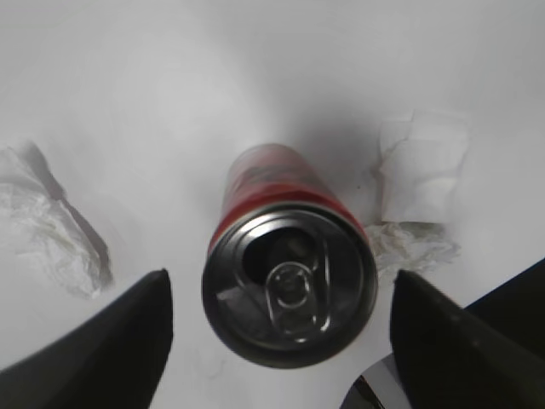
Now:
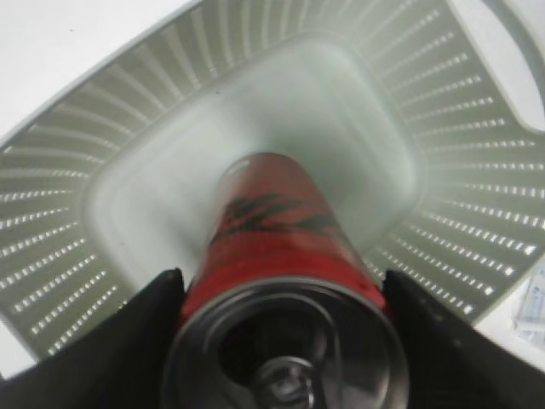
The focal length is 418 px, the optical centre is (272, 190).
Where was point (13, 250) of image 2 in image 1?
out of view
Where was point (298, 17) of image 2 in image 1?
out of view
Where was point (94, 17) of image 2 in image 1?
out of view
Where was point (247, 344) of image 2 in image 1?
moved
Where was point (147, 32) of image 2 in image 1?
out of view
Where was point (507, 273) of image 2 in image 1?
out of view
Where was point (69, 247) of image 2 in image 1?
out of view
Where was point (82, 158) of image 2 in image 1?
out of view
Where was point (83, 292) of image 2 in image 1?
out of view
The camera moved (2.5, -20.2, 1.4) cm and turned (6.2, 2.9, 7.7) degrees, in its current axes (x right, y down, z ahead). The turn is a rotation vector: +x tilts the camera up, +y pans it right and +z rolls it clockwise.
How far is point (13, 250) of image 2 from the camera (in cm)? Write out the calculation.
Match in image 1: out of view, so can't triangulate
Depth by eye ~ 16.7 cm
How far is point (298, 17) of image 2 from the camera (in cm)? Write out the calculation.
Match in image 1: out of view, so can't triangulate
Depth by eye ~ 21.5 cm
